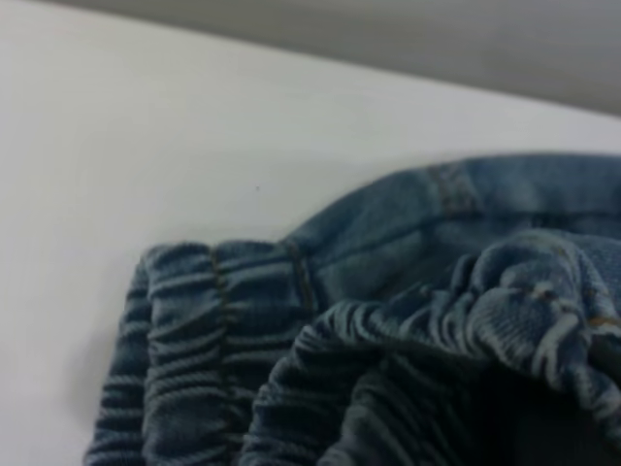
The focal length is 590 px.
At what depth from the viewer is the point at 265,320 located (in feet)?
0.551

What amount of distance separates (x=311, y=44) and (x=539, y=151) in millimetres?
103

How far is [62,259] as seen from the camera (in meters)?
0.170

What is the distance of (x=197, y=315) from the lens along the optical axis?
163mm

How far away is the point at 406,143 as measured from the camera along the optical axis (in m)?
0.213

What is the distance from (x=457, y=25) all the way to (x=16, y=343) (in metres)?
0.215

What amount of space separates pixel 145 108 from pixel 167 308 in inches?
2.79

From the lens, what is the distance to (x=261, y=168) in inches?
7.72

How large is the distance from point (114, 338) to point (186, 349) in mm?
23

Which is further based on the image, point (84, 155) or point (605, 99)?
point (605, 99)

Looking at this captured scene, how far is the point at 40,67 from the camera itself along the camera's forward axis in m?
0.191

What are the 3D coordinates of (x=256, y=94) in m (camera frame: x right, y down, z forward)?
(-0.021, -0.050, 0.206)

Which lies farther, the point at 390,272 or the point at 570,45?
the point at 570,45

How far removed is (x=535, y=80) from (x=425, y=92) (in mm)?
88

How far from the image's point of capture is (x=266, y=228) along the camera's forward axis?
188 millimetres

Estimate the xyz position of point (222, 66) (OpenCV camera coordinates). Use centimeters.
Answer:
(-3.3, -6.0, 20.7)

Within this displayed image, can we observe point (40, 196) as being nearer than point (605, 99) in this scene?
Yes

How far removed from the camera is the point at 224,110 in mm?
201

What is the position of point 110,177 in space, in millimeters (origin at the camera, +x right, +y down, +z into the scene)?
(-63, -19, 183)

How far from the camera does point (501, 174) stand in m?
0.213
